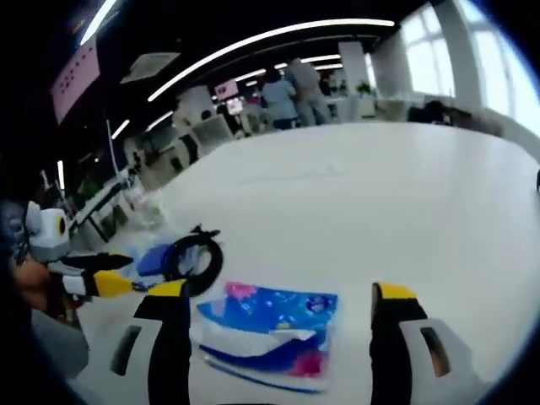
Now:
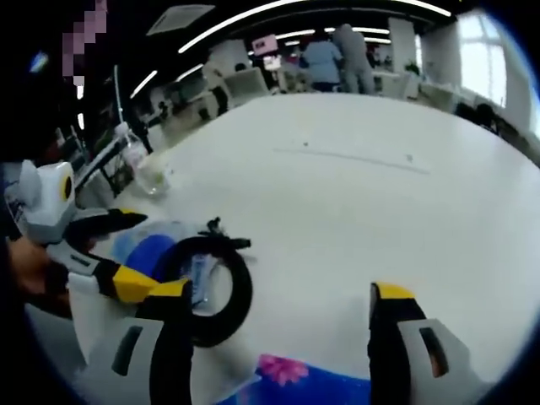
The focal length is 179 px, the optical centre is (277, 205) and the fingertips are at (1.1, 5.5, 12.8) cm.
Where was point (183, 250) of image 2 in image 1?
[179, 245]
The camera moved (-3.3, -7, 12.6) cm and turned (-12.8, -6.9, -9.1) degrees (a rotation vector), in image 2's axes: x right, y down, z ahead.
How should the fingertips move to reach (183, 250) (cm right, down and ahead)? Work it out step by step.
Same point in image 1: (179, 245)
Lens distortion: large, but it has little effect on this depth
With the camera's turn undone = (179, 245) rotated by (12.8, 6.9, 9.1) degrees = (205, 190)
Parallax in y = 190 - 250 = -60 px
Pixels from centre = 190 - 205 = -15 px
Depth = (focal length * move down - pixels from centre * move ahead) / parallax = (179 * (-7) - (-15) * 12.6) / (-60) = (-1253 - (-189)) / (-60) = -1064 / (-60) = 17.7 cm
Right of the camera ~ -10.6 cm
Down from the camera ~ 5.0 cm
From the fingertips = (right, down, depth) - fingertips = (-10.6, 5.0, 17.7) - (1.1, 5.5, 12.8) = (-11.7, -0.5, 4.9) cm
Between the fingers? no
